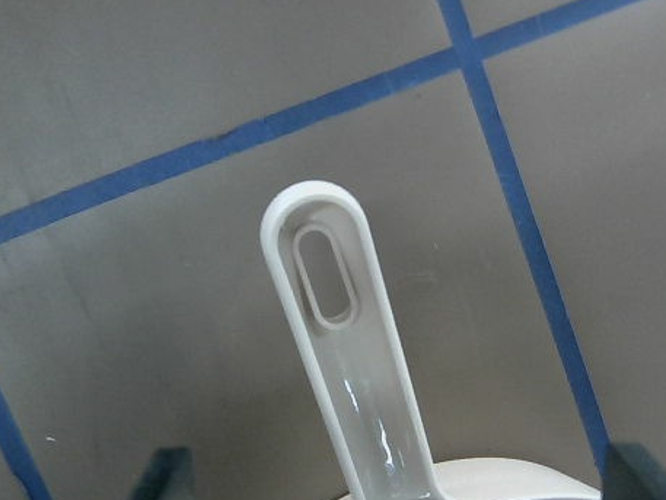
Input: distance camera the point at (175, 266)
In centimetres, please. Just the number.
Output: 28.5
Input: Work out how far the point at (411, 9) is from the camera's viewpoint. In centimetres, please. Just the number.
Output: 29.1
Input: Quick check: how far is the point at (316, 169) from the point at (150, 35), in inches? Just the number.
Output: 3.3
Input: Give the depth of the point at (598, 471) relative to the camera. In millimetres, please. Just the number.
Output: 313
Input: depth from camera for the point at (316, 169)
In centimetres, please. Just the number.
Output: 29.0
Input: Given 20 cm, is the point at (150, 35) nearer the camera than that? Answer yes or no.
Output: No.
